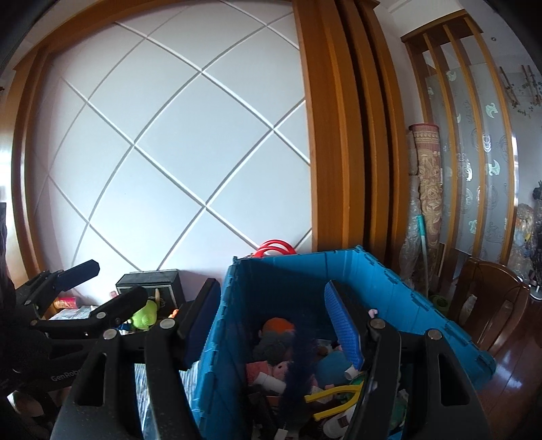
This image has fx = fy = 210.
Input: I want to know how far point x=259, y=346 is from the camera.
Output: It's about 51.2 centimeters away.
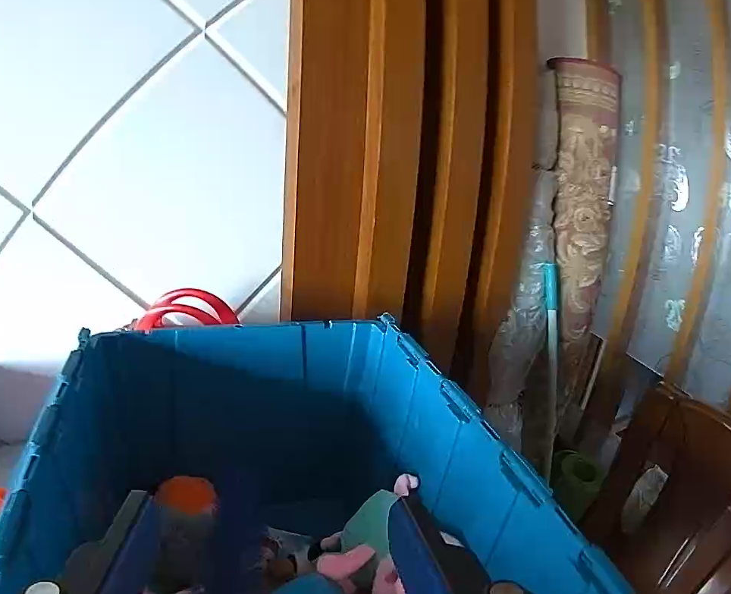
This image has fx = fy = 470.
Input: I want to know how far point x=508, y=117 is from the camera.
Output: It's about 84.7 centimeters away.
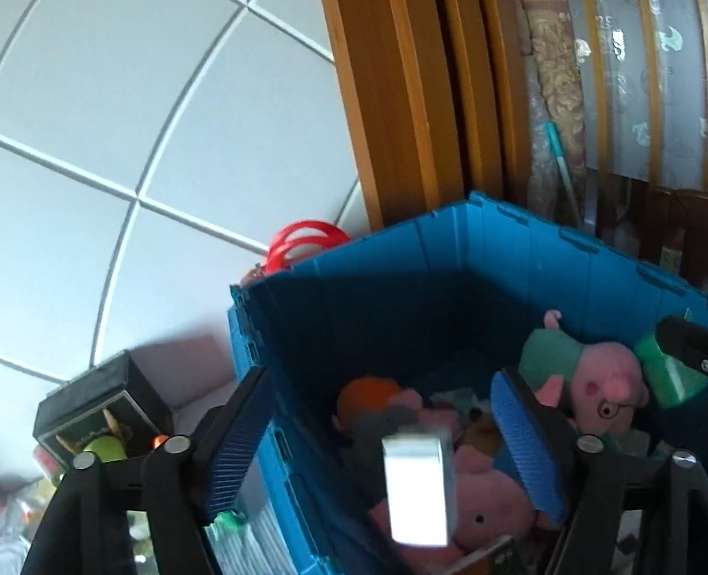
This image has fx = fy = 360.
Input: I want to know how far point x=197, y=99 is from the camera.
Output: It's about 54.4 centimeters away.
